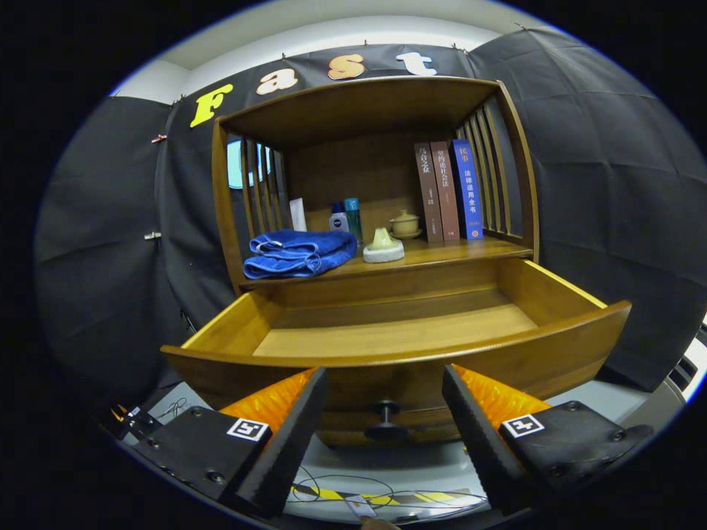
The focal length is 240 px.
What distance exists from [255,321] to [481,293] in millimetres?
450

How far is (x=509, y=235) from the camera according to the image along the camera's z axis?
1.325 feet

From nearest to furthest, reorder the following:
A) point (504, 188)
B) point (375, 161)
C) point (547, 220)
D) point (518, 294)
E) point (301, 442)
1. point (301, 442)
2. point (518, 294)
3. point (504, 188)
4. point (375, 161)
5. point (547, 220)

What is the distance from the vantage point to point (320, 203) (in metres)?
0.704

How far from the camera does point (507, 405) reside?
0.071 meters

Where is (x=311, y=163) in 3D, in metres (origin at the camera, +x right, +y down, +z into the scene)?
(-0.139, -0.358, 0.674)

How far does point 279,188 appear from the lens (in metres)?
0.665

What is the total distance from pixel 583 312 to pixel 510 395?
0.208 metres

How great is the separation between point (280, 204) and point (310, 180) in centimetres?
12.9

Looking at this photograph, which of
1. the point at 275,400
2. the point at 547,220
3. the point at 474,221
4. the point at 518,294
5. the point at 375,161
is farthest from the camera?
the point at 547,220

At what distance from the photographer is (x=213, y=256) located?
3.646ft

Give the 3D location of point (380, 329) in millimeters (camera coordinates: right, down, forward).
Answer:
(44, 126, 397)

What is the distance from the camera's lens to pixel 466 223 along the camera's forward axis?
0.489 m

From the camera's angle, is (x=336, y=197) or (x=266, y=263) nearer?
(x=266, y=263)

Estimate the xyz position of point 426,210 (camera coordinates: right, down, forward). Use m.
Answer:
(0.162, -0.142, 0.514)

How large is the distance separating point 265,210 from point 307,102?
31.4 cm

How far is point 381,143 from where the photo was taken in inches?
24.76

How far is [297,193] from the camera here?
2.316 feet

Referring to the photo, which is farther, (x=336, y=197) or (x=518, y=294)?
(x=336, y=197)

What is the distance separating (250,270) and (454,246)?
0.402 m

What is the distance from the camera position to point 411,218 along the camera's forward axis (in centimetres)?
58.5

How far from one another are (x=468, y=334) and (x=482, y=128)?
509mm

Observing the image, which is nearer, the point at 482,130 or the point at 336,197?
the point at 482,130
